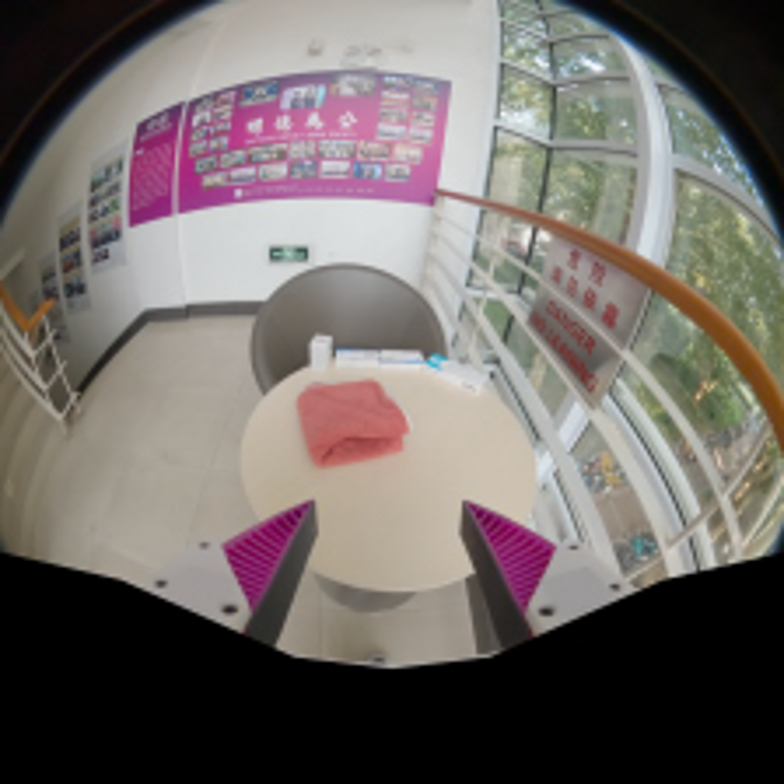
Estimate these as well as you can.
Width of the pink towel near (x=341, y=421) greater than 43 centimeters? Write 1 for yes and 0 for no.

0

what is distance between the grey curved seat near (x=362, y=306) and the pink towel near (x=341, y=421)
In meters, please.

Somewhere around 0.907 meters.

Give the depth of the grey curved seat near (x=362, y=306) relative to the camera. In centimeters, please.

Depth: 132.7 centimeters.

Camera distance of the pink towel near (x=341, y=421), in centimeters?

I'd estimate 52.9 centimeters.

